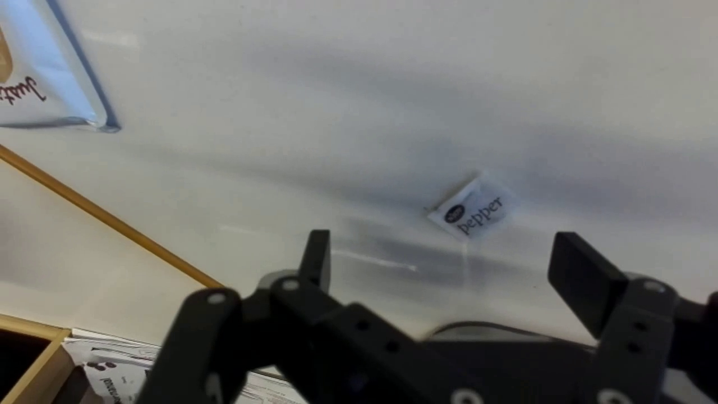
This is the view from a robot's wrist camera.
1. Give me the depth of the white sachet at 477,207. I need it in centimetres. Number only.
19.3
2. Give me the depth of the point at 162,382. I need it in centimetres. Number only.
8.1
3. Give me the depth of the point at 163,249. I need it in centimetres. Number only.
25.1
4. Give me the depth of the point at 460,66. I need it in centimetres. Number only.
15.4
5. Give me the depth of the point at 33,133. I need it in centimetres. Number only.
20.9
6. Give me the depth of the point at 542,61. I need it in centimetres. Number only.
14.8
